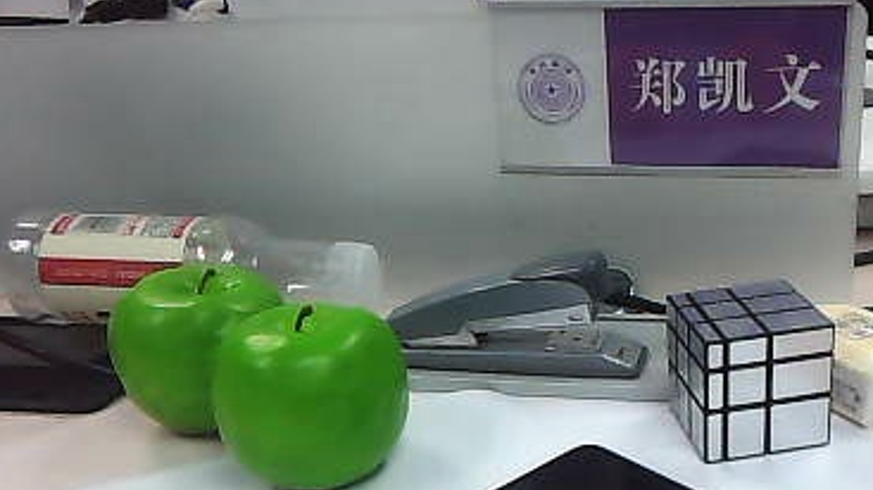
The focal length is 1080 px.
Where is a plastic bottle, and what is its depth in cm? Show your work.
Pixel: (72, 262)
Opposite edges: (5, 266), (379, 266)
Size in the image = 379 − 5 = 374 px
Real size ≈ 21.0 cm
Distance from the camera = focal length × real size / size in the image = 1080 × 21.0 / 374 = 60.6 cm
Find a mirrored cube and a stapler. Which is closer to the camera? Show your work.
Mirrored cube: at (750, 346), depth ≈ 44.6 cm
Stapler: at (553, 327), depth ≈ 54.3 cm
Comparison: 44.6 < 54.3
Closer: mirrored cube
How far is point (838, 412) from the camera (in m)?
0.499
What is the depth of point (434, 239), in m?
0.628
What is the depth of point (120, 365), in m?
0.494
